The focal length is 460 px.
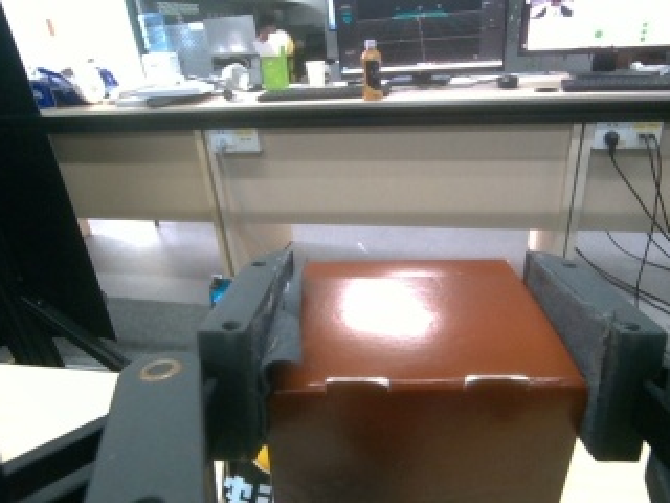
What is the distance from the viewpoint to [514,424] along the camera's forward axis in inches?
3.10

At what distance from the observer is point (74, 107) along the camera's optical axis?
1573 mm

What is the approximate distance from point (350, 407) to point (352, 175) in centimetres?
134.6

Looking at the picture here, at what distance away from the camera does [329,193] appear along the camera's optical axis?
1445mm

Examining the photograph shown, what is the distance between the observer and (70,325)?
1.339 metres

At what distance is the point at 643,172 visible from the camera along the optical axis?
3.916ft

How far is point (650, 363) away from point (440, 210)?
137.3 cm

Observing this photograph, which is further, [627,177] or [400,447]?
[627,177]

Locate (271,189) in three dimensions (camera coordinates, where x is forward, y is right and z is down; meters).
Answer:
(1.499, -0.204, -0.200)

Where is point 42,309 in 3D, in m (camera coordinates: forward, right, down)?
(1.319, -0.811, 0.161)

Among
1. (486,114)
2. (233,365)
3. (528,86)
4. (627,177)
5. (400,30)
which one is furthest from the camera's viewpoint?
(400,30)

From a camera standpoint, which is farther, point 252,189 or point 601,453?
point 252,189

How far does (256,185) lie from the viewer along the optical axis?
1.508 m

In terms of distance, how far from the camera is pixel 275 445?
0.082 m

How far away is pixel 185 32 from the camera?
123.62 inches

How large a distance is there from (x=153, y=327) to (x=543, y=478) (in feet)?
5.714

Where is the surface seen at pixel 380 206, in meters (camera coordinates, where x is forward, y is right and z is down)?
(1.431, 0.144, -0.141)

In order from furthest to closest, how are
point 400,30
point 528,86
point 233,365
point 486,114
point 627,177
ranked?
point 400,30, point 528,86, point 627,177, point 486,114, point 233,365

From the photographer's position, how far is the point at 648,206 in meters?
1.227

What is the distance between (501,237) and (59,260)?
5.425 feet

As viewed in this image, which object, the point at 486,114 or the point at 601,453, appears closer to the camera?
the point at 601,453

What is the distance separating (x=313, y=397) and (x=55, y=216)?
1.345 m

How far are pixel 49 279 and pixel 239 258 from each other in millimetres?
581
